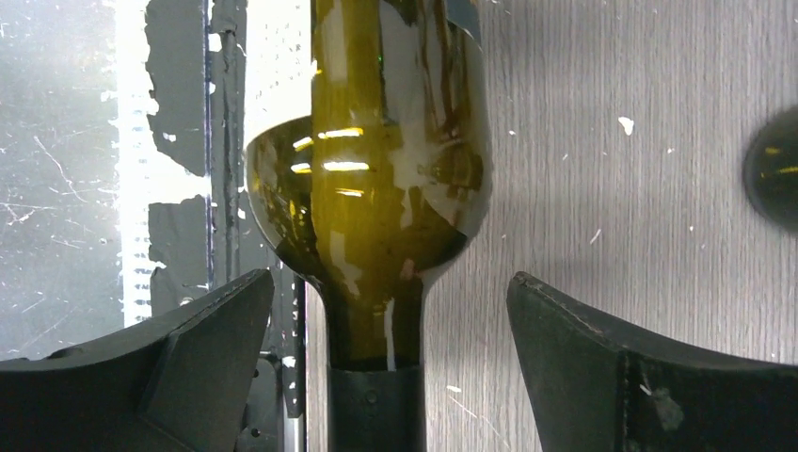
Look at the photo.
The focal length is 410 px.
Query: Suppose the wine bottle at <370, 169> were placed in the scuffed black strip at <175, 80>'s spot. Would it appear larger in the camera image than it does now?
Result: No
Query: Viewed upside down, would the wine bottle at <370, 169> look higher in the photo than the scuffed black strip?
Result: Yes
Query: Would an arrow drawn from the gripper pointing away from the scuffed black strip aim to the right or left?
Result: Right
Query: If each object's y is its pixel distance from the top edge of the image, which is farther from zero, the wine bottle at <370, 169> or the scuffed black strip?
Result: The wine bottle
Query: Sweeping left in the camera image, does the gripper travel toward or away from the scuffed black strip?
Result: Toward
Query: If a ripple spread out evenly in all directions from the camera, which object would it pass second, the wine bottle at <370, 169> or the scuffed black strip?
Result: The scuffed black strip
